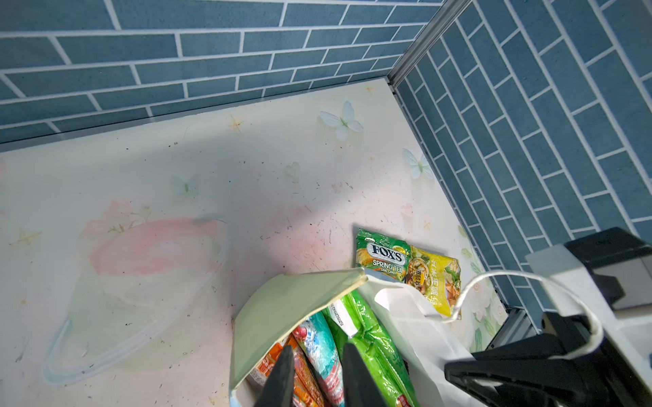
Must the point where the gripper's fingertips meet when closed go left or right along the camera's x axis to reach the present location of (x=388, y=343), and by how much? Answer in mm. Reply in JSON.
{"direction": "right", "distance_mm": 70}

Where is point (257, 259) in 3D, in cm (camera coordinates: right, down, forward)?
(-10.4, 6.8, 39.4)

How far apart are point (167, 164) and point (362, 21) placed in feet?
1.411

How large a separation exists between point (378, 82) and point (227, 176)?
0.482 m

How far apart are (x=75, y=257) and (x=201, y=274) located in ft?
0.510

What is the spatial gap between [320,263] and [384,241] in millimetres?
148

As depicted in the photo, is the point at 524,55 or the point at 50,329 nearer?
the point at 50,329

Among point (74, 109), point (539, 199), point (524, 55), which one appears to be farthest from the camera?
point (539, 199)

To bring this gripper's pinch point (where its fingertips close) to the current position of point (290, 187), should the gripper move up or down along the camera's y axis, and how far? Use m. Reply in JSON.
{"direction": "up", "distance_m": 0.107}

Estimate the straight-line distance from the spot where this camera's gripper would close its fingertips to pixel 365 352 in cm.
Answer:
14.5

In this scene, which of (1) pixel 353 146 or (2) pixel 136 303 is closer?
(2) pixel 136 303

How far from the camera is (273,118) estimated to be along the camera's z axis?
0.471 metres

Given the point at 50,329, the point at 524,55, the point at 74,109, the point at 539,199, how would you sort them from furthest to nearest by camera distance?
the point at 539,199, the point at 524,55, the point at 74,109, the point at 50,329

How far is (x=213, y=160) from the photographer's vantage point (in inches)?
15.95

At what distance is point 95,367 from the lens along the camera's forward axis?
0.288 m

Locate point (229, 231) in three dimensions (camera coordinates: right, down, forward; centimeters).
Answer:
(-15.2, 2.1, 38.7)

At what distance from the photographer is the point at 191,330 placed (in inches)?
13.19

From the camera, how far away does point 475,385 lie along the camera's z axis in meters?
0.184

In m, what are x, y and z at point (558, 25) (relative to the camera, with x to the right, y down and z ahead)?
(0.435, -0.327, 0.415)

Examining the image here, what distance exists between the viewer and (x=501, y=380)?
16.7 centimetres

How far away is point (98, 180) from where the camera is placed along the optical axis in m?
0.336

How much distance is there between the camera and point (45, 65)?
264 millimetres

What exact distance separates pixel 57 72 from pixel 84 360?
1.092ft

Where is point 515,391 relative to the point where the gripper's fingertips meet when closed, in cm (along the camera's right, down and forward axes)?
(14.5, 6.8, 7.1)

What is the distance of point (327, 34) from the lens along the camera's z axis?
42.2 centimetres

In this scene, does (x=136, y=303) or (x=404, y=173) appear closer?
(x=136, y=303)

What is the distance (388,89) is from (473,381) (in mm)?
645
